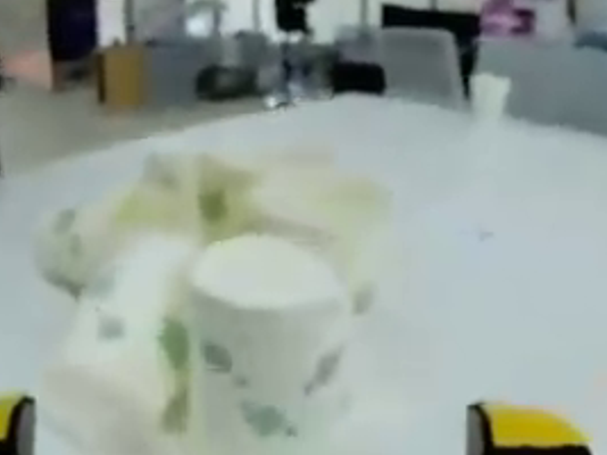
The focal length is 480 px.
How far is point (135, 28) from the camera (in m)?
5.149
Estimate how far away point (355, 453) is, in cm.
17.4
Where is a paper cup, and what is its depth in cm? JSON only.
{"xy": [269, 333], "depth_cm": 14.3}
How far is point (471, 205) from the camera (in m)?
0.430
